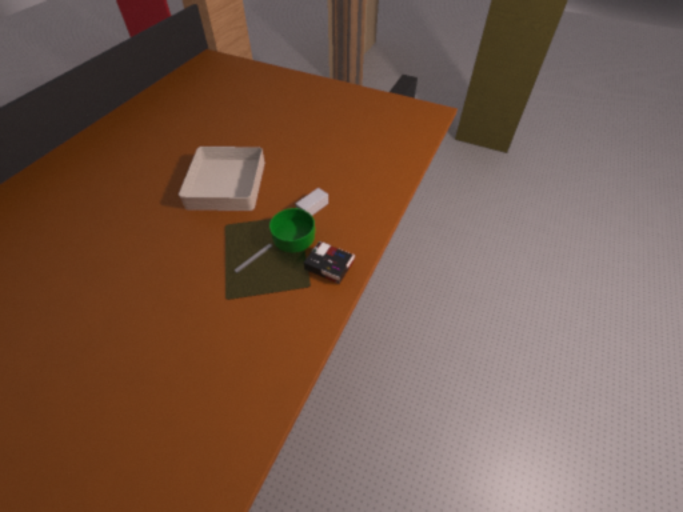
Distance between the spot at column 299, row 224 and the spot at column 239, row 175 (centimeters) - 30.0 cm
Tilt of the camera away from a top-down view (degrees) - 39 deg
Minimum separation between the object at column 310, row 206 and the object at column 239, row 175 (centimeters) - 12.7 cm
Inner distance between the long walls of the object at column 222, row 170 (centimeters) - 20.3 cm
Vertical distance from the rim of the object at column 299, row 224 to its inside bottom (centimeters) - 4.2 cm
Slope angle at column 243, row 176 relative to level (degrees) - 0 deg
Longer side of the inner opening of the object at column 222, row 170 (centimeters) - 23.1 cm
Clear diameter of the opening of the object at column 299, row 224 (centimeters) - 11.3 cm
